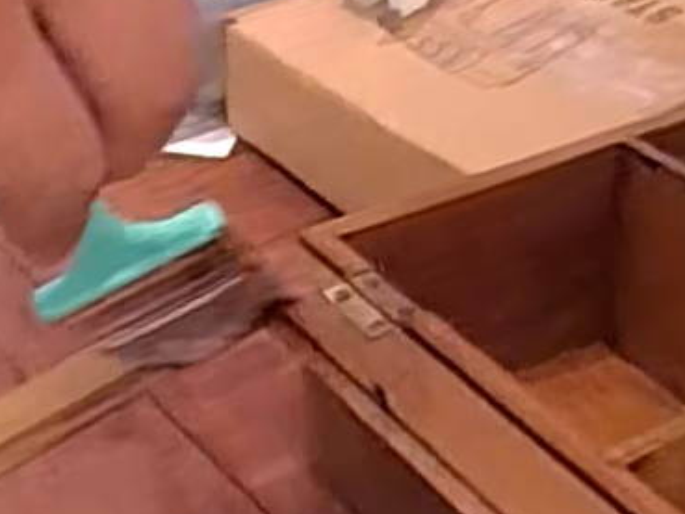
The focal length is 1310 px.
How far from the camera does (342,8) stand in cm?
56.8

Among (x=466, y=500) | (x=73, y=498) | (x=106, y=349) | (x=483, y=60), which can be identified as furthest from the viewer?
(x=483, y=60)

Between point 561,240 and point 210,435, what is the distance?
0.13 m

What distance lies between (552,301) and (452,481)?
153 mm

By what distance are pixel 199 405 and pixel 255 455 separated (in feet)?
0.09

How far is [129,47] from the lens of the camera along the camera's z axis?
0.22m

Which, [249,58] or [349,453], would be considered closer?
[349,453]

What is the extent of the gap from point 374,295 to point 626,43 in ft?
0.71

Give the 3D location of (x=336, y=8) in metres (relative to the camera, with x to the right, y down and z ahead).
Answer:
(-0.002, -0.109, 0.573)

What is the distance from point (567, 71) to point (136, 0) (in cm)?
31.8

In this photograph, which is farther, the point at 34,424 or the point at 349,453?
the point at 349,453

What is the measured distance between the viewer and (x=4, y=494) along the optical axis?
397 mm

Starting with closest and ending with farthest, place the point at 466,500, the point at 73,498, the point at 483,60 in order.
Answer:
1. the point at 466,500
2. the point at 73,498
3. the point at 483,60

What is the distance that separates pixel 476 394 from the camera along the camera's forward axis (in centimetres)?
32.4

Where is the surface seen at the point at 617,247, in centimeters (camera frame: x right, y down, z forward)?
(9.0, -0.3, 44.0)

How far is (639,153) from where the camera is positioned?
429 mm

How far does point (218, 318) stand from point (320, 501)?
0.295 ft

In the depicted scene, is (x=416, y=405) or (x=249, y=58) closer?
(x=416, y=405)

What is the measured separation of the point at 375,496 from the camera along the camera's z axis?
0.40 m

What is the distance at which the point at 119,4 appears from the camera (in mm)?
217

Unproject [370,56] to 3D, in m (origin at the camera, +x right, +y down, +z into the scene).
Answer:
(0.012, -0.083, 0.542)

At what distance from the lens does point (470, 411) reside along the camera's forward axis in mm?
320

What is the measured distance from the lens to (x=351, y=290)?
35.8 centimetres
